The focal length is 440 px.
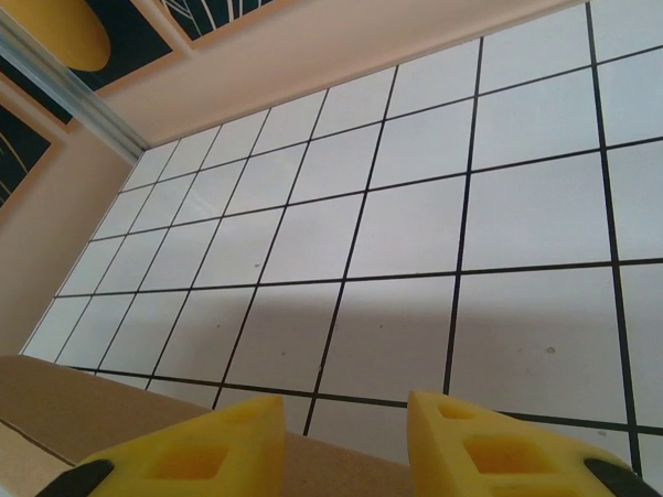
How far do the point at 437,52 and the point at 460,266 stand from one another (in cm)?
29.6

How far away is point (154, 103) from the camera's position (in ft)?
2.447

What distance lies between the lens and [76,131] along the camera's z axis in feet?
2.513

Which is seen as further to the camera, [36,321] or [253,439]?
[36,321]

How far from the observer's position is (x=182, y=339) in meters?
0.441

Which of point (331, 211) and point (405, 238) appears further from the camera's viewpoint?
point (331, 211)

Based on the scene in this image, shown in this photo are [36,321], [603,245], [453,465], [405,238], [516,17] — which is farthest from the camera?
[36,321]

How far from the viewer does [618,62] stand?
0.358 metres

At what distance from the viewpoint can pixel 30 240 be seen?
68.0cm

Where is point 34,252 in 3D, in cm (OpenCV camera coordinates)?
(-46.5, 0.7, 68.2)

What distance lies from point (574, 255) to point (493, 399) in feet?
0.362

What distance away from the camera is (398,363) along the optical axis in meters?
0.306

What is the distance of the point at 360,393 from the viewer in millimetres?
308

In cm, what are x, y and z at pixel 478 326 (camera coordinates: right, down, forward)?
(9.9, 5.3, 29.2)

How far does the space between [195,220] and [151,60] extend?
293mm

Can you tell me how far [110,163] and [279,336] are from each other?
0.608 m

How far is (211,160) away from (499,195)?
1.428 ft

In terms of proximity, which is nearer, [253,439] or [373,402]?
[253,439]

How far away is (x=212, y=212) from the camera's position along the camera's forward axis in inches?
21.80

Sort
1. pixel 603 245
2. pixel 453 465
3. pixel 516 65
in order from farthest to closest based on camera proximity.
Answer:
pixel 516 65, pixel 603 245, pixel 453 465

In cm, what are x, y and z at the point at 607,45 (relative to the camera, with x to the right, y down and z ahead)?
(23.8, -17.5, 37.4)

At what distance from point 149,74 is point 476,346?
658 millimetres

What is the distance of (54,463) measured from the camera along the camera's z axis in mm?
140
